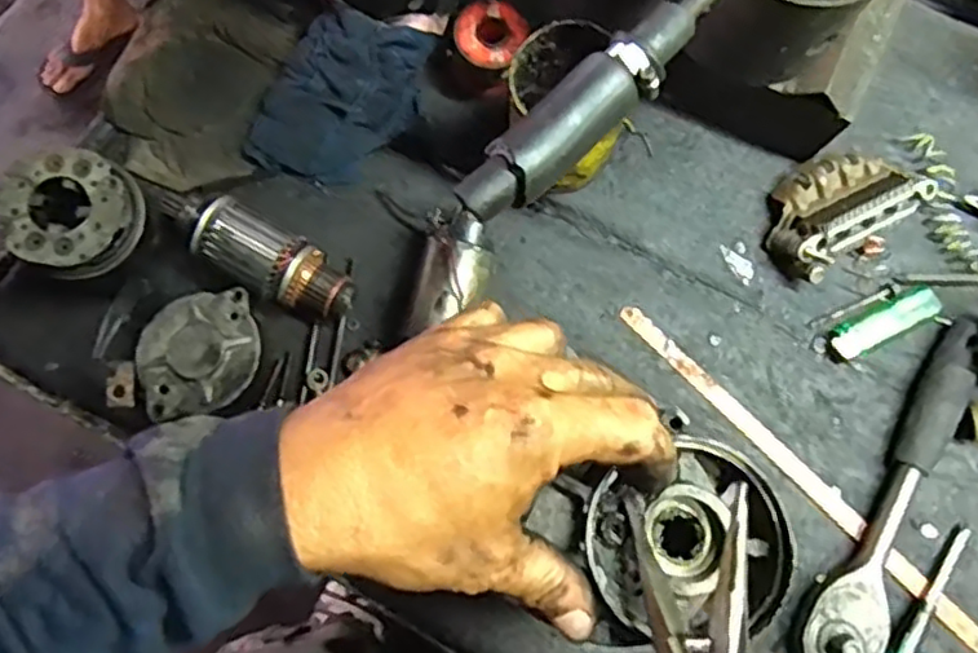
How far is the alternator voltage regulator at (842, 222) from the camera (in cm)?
53.2
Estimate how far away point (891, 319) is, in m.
0.51
